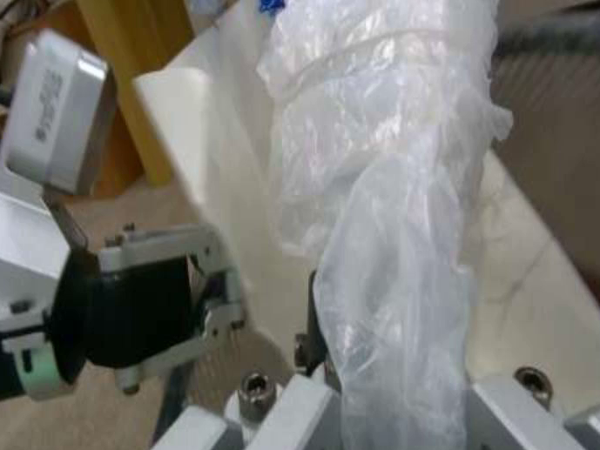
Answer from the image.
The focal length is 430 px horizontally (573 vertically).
<question>Which has more distance from the camera: pixel (46, 388) or pixel (95, 426)? Reply in plain English.</question>
<answer>For pixel (95, 426) versus pixel (46, 388), the deeper object is pixel (95, 426).</answer>
<question>Which has more distance from the camera: pixel (166, 47) or pixel (30, 192)? Reply in plain English.</question>
<answer>For pixel (30, 192) versus pixel (166, 47), the deeper object is pixel (166, 47).</answer>
<question>Tell me the distance from the viewpoint to pixel (73, 173). Reply in plain English.</question>
<answer>Pixel (73, 173) has a depth from the camera of 161 mm.</answer>
<question>Tell me the distance from the viewpoint to pixel (70, 119). Reply in plain English.</question>
<answer>From the lens, pixel (70, 119) is about 159 mm away.</answer>
<question>i need the depth for pixel (86, 126)
Reply in plain English.</question>
<answer>Seen from the camera, pixel (86, 126) lies at a depth of 161 mm.</answer>
